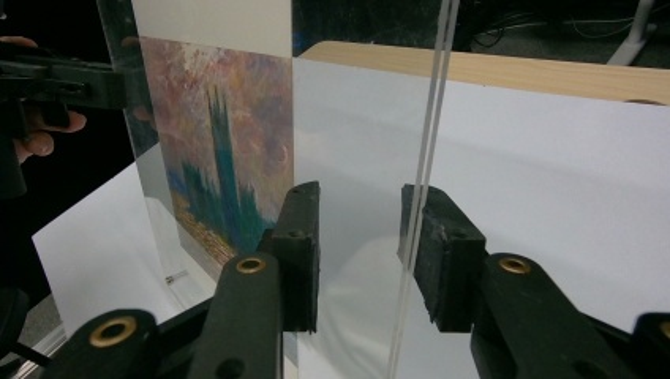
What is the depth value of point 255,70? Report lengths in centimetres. Estimated at 11.4 cm.
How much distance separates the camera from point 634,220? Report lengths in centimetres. The depth is 24.7 cm.
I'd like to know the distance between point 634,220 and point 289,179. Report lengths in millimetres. It's about 270 mm.
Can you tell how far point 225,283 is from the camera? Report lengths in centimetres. Estimated at 6.3 cm.
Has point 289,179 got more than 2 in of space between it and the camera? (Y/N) Y
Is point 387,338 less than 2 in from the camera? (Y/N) N
